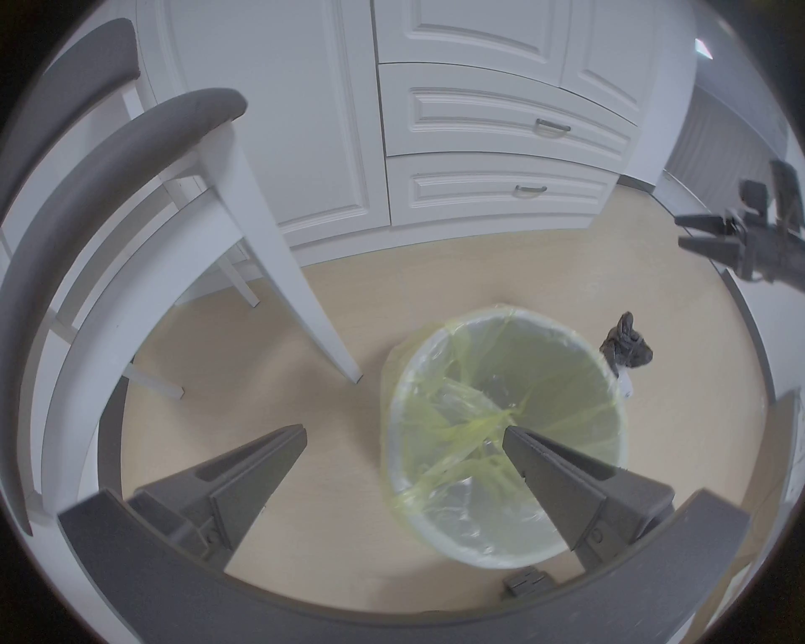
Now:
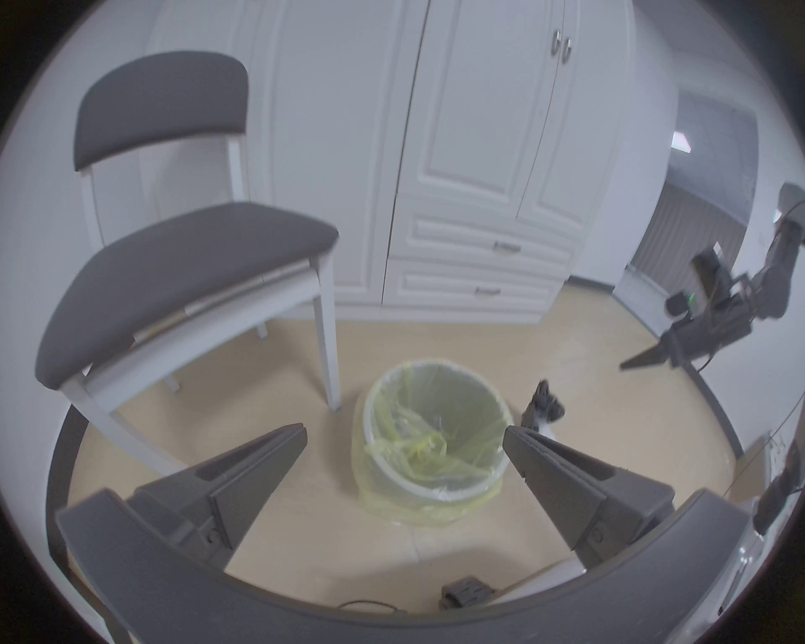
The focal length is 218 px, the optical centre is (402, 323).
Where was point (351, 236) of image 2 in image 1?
[325, 137]
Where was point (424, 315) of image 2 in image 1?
[450, 231]
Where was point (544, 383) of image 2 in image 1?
[627, 316]
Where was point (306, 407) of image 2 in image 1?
[322, 383]
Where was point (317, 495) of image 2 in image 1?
[354, 494]
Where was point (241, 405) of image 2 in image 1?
[247, 397]
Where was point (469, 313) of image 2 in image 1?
[507, 222]
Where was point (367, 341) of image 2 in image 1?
[383, 278]
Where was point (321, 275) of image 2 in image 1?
[232, 196]
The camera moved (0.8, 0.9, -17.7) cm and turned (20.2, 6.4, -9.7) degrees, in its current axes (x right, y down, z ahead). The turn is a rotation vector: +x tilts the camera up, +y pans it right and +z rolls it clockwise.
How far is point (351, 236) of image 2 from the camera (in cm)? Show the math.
Same point in image 1: (325, 137)
Lens distortion: too large to triangulate
Depth ≈ 59.4 cm
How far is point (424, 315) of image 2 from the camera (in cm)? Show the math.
Same point in image 1: (450, 231)
Lens distortion: small
Corrected for the turn = (450, 231) rotated by (-20.2, -6.4, 9.7) degrees = (430, 320)
Parallax in x = 430 − 424 = 6 px, too small to triangulate
Depth ≈ 84.0 cm
